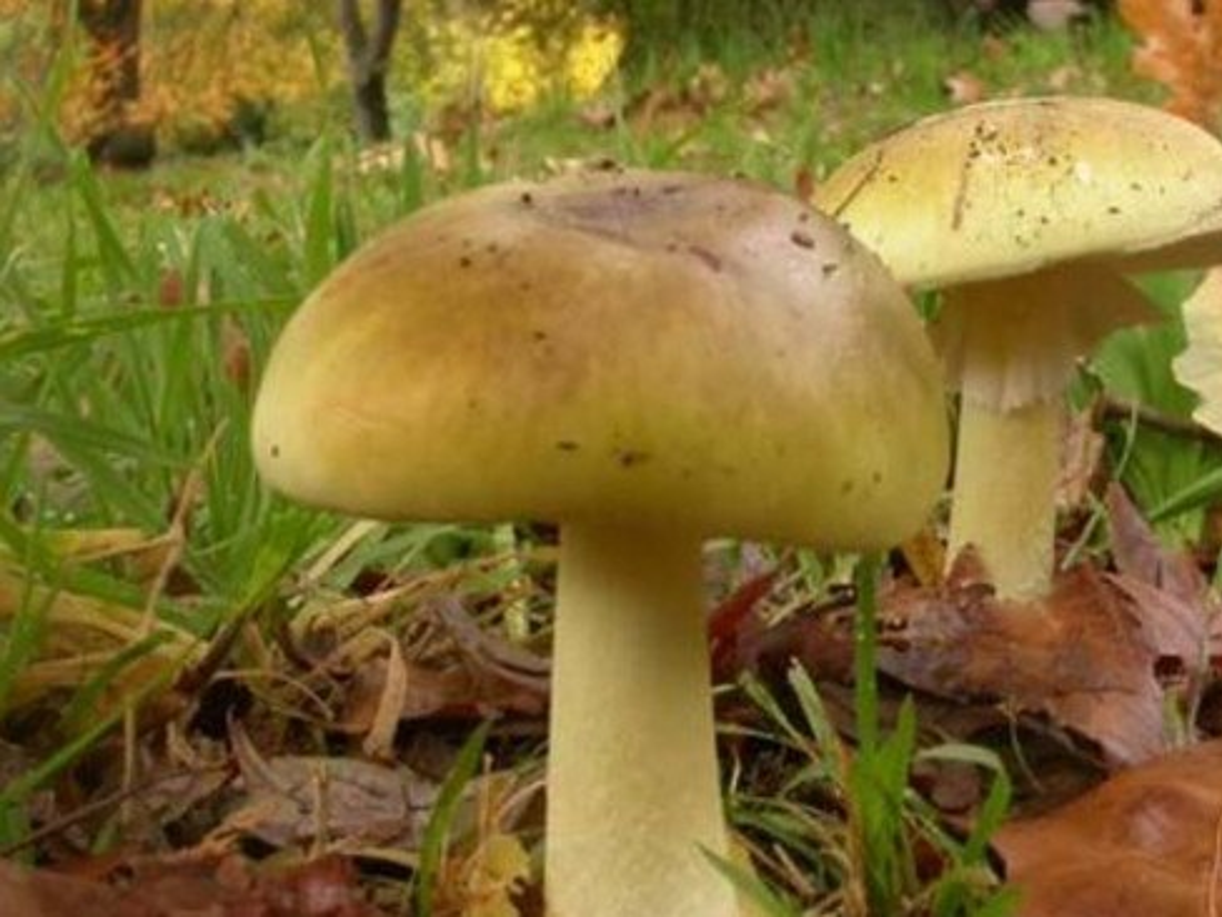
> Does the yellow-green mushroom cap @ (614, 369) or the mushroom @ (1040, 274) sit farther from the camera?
The mushroom.
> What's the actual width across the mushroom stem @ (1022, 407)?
Approximately 2.1 centimeters.
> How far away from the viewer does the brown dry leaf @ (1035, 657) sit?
Approximately 59.3 centimeters.
